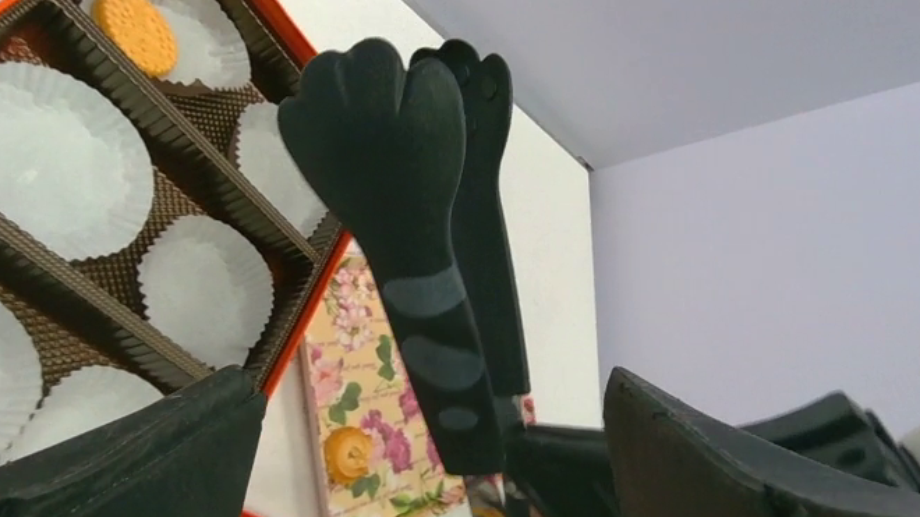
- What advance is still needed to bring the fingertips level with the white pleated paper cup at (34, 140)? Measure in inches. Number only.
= 6.4
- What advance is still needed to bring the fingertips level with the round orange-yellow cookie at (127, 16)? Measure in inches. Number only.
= 9.7
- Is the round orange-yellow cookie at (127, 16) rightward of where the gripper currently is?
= no
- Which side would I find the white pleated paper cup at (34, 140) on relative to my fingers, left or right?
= left
